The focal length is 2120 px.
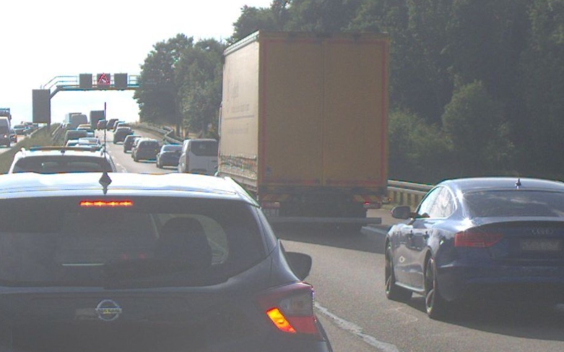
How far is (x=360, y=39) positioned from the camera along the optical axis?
4111 centimetres

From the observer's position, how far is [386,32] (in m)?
41.3

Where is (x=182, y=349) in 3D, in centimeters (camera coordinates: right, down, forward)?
(-35, 61, 747)

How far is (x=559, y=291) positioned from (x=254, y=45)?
21.9 meters

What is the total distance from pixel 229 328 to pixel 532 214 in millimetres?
12317

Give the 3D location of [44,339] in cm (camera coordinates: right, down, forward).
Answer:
(-82, 57, 734)

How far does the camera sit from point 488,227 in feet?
65.4

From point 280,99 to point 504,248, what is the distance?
69.4ft

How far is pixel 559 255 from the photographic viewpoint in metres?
19.8

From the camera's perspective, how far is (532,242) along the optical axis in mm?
19658

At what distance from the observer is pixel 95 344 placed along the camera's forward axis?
24.2ft

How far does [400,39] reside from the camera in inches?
1621

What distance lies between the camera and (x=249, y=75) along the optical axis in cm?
4859

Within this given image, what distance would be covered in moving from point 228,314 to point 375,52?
111 ft

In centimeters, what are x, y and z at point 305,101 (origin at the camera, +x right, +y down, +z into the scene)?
(45, -145, 4120)

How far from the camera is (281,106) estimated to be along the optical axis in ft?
134
